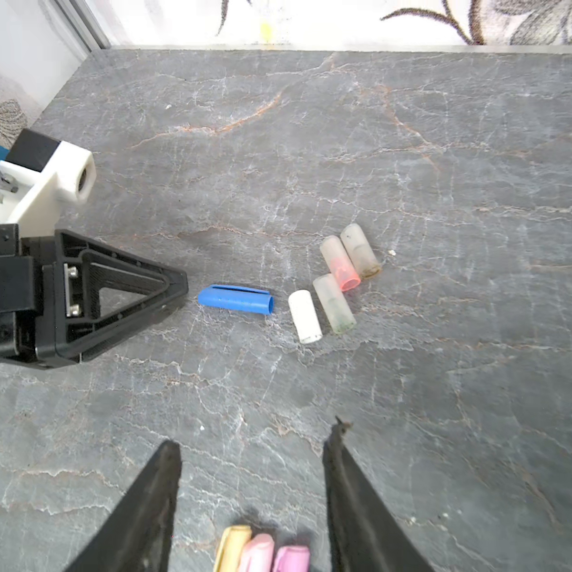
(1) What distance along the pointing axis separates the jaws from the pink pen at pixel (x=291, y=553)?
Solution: 2.9 cm
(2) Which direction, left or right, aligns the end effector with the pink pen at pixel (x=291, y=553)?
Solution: right
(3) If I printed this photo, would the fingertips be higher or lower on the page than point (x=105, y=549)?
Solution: higher
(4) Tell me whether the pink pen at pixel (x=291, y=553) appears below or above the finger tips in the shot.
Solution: below
